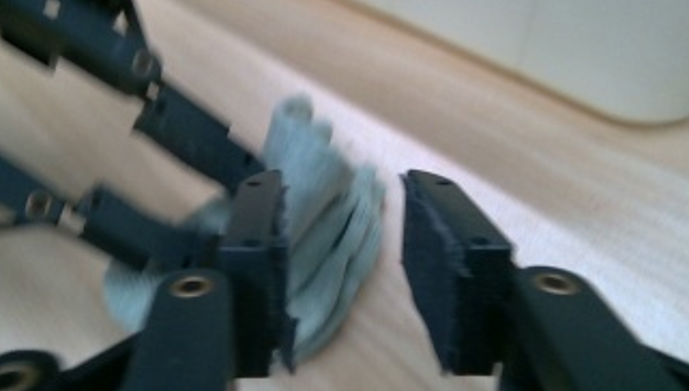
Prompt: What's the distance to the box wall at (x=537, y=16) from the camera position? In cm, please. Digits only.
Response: 14.9

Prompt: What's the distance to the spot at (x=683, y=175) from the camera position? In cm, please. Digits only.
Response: 15.6

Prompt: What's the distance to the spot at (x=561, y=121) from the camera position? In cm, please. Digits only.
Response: 17.1

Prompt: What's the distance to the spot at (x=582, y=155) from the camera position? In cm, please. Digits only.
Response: 16.4

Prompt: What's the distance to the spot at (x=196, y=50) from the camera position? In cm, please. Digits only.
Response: 21.1

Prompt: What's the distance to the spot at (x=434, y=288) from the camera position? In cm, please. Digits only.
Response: 8.0

